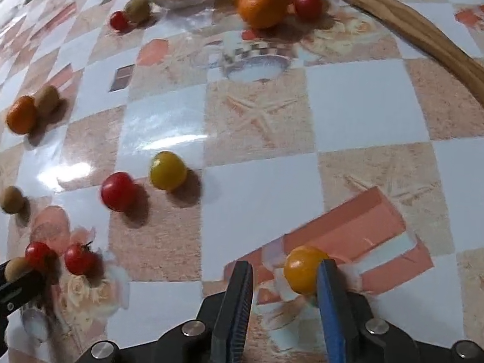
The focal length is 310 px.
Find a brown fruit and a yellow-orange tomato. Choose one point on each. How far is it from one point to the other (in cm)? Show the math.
Brown fruit: at (46, 97), depth: about 20.1 cm
Yellow-orange tomato: at (300, 270), depth: about 13.2 cm
Offset in the image plane: about 24.7 cm
Depth offset = 20.1 - 13.2 = 6.9 cm
Total distance = sqrt(offset in the image plane^2 + depth offset^2) = sqrt(24.7^2 + 6.9^2) = 25.6 cm
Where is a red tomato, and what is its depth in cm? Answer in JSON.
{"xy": [118, 189], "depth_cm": 15.8}
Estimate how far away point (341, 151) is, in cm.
16.4
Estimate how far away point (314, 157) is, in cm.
16.5
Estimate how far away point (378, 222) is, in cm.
14.9
